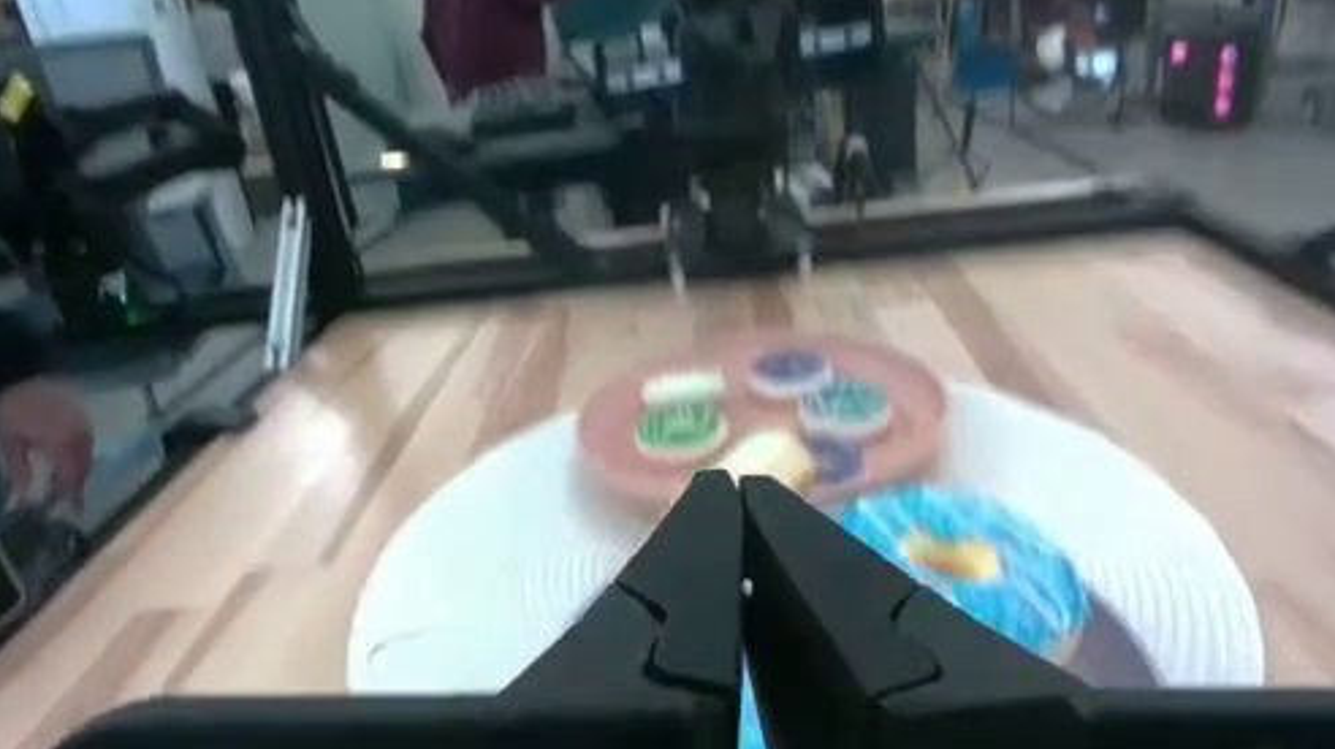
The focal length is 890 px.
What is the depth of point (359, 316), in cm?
77.1
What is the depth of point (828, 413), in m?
0.454
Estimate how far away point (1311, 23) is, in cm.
331.6
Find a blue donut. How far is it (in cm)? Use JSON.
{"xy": [1032, 603], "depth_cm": 24.9}
